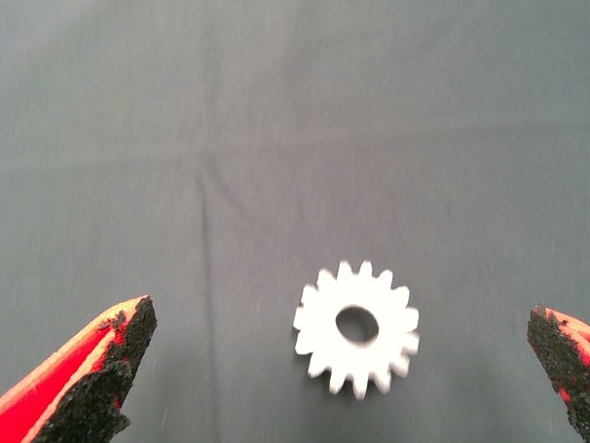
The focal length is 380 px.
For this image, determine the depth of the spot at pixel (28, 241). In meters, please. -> The depth is 0.164 meters.
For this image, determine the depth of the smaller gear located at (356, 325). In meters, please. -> The depth is 0.153 meters.
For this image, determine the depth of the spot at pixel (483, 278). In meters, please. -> The depth is 0.165 meters.
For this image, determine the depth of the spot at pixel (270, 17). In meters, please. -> The depth is 0.228 meters.
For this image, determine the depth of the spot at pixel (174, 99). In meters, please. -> The depth is 0.198 meters.
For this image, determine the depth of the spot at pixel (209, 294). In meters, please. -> The depth is 0.157 meters.
